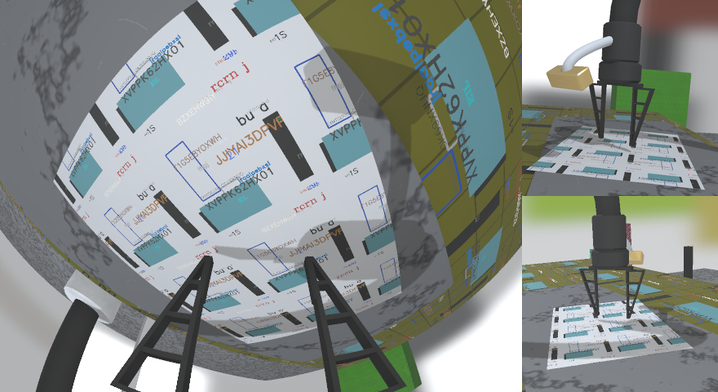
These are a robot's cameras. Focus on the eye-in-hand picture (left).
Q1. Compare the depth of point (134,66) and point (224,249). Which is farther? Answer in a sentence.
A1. Of point (134,66) and point (224,249), the one farther from the camera is point (224,249).

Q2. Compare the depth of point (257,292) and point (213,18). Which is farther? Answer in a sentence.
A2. Of point (257,292) and point (213,18), the one farther from the camera is point (257,292).

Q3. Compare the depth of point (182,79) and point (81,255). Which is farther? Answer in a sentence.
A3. Of point (182,79) and point (81,255), the one farther from the camera is point (81,255).

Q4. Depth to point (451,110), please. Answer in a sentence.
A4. Seen from the camera, point (451,110) lies at a depth of 8.5 cm.

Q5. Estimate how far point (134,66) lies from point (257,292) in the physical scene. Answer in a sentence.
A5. The actual distance between point (257,292) and point (134,66) is close to 18.4 cm.

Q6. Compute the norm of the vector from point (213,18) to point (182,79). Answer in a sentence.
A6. Measured in 3D, the distance from point (213,18) to point (182,79) is 3.4 cm.

